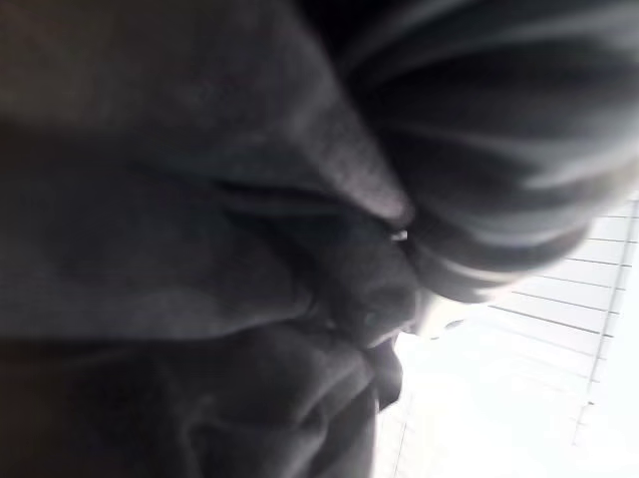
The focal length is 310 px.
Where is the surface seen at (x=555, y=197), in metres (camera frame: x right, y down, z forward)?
(0.043, -0.007, 0.057)

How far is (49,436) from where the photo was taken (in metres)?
0.040

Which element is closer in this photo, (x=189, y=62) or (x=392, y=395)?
(x=189, y=62)

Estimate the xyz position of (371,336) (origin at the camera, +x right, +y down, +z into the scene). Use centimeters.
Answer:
(1.2, 2.2, 7.0)

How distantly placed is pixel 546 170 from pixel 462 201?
14mm

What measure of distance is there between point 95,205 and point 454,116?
0.054 meters

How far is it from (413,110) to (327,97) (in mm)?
15

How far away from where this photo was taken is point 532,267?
0.079 metres

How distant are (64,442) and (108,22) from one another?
53 mm

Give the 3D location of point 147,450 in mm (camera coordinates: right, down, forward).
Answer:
(-25, 31, 44)

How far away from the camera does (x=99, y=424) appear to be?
0.042 m

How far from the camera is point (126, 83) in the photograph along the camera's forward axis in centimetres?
4.2

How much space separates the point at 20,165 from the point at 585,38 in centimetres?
7.3

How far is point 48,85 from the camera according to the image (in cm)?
5.2

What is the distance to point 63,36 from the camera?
0.122 ft

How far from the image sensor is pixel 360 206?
0.062 meters

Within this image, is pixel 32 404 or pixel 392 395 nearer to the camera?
pixel 32 404

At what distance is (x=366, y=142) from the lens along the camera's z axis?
5.6 centimetres

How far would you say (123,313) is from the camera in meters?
0.044
